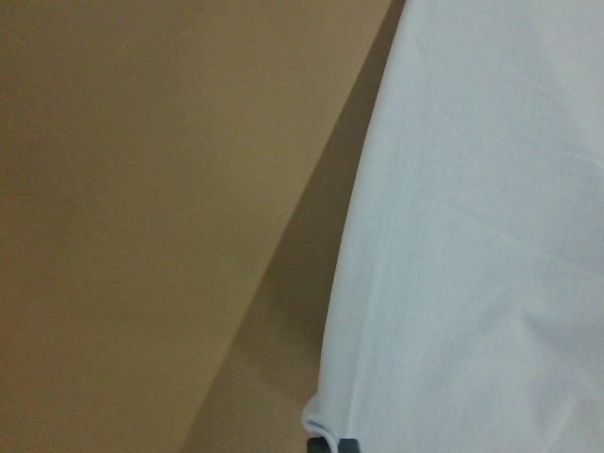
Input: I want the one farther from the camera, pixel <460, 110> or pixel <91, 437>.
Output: Pixel <460, 110>
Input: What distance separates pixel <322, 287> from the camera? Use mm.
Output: 217 mm
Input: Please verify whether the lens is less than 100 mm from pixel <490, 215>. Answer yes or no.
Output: No
